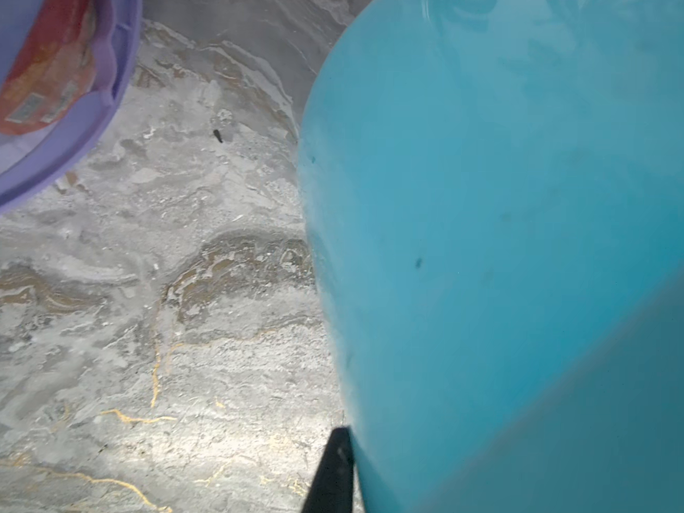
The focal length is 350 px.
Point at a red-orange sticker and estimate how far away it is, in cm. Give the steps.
Location: (39, 63)
Endpoints: (27, 37), (95, 69)
Span in pixels = √((95 - 27)² + (69 - 37)²) = 75 px
Real span ≈ 2.7 cm
Distance from the camera = focal length × real span / span in pixels = 350 × 2.7 / 75 = 12.6 cm
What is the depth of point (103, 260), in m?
0.220
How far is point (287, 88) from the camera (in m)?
0.258
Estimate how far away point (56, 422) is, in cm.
21.5
